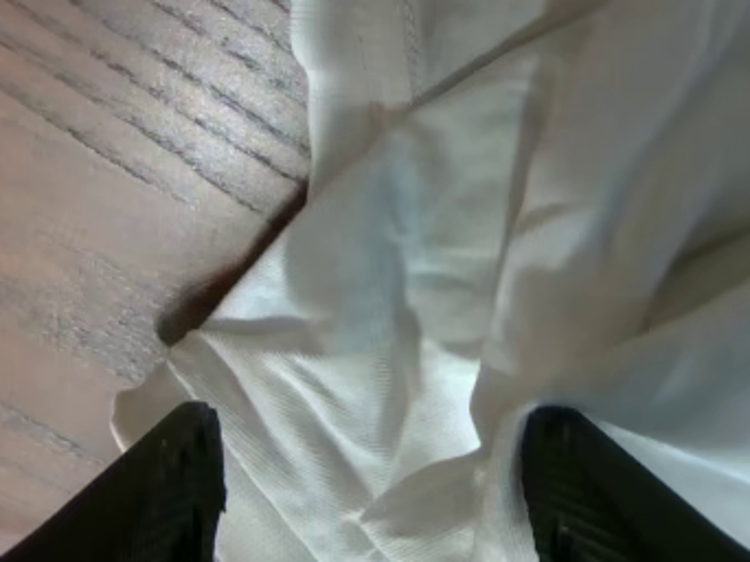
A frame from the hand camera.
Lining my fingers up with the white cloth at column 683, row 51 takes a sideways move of 4.4 cm to the right.
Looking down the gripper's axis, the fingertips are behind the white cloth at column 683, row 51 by 2.8 cm.
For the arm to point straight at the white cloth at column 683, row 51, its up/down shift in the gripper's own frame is 4.5 cm up.
